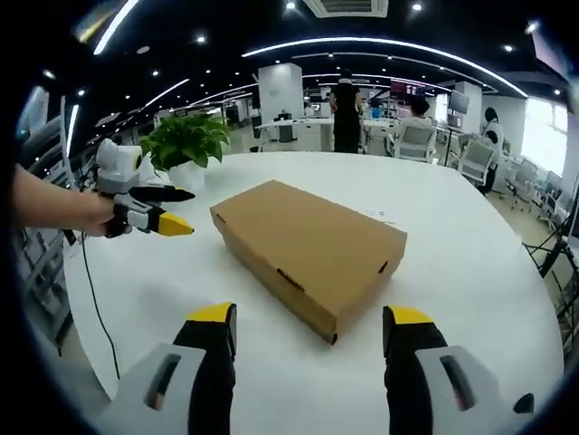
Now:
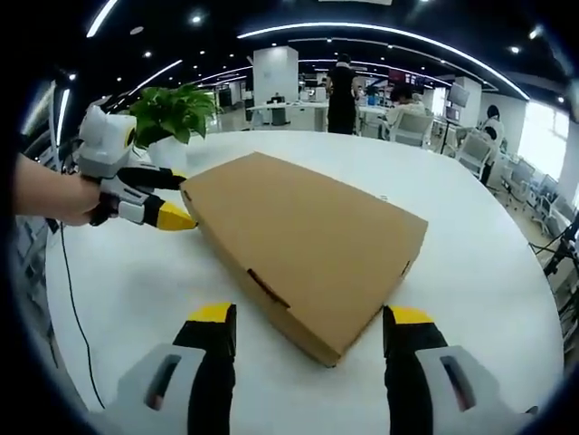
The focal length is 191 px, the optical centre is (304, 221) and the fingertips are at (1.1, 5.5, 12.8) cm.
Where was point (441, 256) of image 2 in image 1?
[434, 260]
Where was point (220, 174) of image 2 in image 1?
[245, 201]
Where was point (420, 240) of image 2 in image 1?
[401, 247]
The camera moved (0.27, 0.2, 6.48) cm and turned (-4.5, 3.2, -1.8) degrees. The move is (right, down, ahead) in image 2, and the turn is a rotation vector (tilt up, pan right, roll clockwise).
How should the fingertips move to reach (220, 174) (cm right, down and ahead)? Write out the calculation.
Match in image 1: (245, 201)
Lens distortion: too large to triangulate
Estimated depth ≈ 24.5 cm
Right of the camera ≈ -11.8 cm
Down from the camera ≈ -6.6 cm
From the fingertips = (right, down, depth) - fingertips = (-11.8, -6.6, 24.5) - (1.1, 5.5, 12.8) = (-12.9, -12.1, 11.7) cm
Between the fingers? no
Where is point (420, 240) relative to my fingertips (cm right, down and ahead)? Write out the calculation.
Match in image 1: (401, 247)
Lens distortion: too large to triangulate
Estimated depth ≈ 13.5 cm
Right of the camera ≈ 9.5 cm
Down from the camera ≈ 1.6 cm
From the fingertips = (right, down, depth) - fingertips = (9.5, 1.6, 13.5) - (1.1, 5.5, 12.8) = (8.4, -3.9, 0.7) cm
Between the fingers? no
